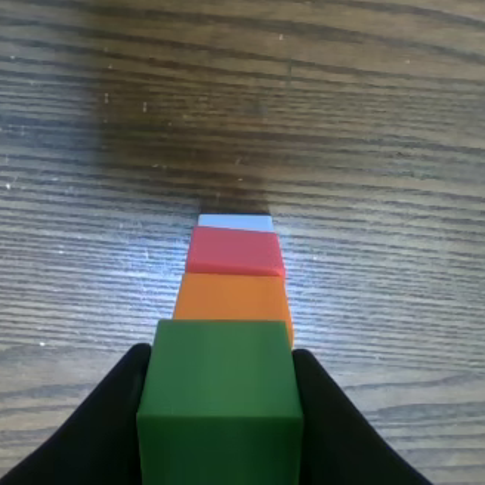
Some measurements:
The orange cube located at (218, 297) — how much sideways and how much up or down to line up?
You'd go 0.1 cm left and 0.7 cm up.
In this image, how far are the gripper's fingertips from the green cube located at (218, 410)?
2.4 cm away.
